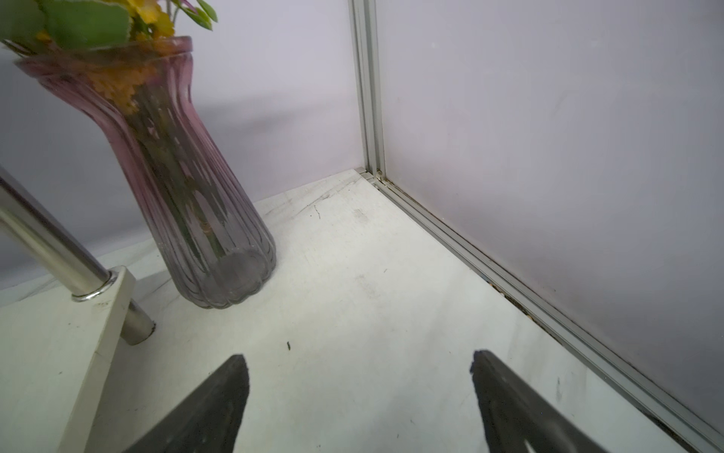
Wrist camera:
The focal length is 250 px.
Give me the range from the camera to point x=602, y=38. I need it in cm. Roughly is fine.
17
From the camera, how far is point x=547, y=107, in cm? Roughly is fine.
21
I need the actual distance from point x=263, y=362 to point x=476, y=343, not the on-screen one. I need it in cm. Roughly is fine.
18
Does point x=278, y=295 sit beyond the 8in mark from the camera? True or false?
True
